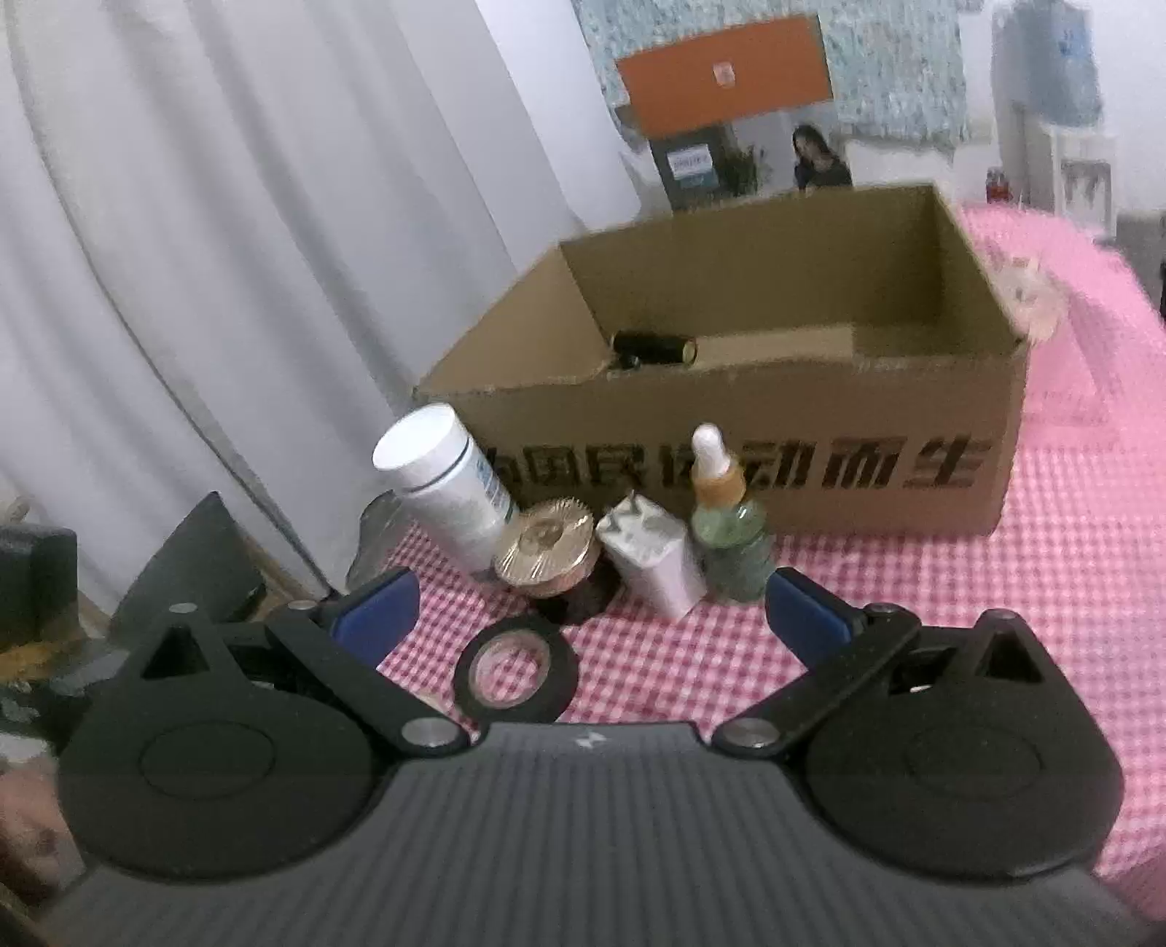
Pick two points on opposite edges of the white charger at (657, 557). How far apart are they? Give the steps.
Actual size ≈ 6.4 cm
Edge pixels: (617, 504), (694, 606)
Apparent size = √((694 - 617)² + (606 - 504)²) = 128 px
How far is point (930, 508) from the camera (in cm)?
21.9
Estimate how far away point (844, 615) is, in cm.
9.0
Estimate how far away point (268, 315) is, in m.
1.02
